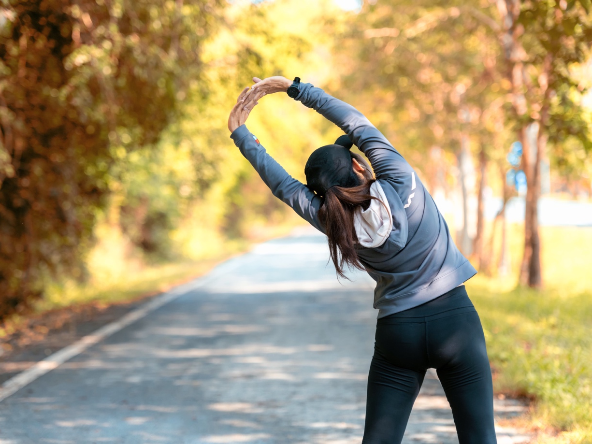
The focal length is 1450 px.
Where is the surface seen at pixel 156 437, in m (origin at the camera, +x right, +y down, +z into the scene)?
(-0.97, 1.51, 10.14)

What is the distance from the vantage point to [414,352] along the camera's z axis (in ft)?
18.9

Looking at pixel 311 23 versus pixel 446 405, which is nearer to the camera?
pixel 446 405

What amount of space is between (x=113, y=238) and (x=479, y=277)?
15110 millimetres

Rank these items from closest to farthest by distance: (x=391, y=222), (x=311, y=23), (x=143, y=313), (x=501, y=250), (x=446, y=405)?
(x=391, y=222), (x=446, y=405), (x=143, y=313), (x=311, y=23), (x=501, y=250)

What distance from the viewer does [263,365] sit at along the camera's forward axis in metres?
15.0

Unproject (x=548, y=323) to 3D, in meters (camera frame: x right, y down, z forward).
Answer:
(3.20, 1.29, 18.42)

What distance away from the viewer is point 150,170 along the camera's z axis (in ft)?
127

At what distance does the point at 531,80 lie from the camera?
25756mm

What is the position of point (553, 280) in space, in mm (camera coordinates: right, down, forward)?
(6492, 1489, 36714)

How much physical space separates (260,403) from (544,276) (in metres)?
33.1

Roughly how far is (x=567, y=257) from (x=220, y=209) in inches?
1104

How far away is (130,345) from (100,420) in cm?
638

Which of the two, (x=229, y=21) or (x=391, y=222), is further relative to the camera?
(x=229, y=21)

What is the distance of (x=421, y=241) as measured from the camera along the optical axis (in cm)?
571

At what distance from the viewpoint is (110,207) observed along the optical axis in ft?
142

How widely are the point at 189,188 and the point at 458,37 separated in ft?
61.1

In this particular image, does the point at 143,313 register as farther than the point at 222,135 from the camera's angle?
No

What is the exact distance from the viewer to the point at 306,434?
401 inches

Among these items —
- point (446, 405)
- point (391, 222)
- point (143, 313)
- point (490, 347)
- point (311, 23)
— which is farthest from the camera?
point (311, 23)

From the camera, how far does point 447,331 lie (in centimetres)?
569

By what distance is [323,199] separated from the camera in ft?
18.8

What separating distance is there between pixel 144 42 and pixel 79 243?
6249mm
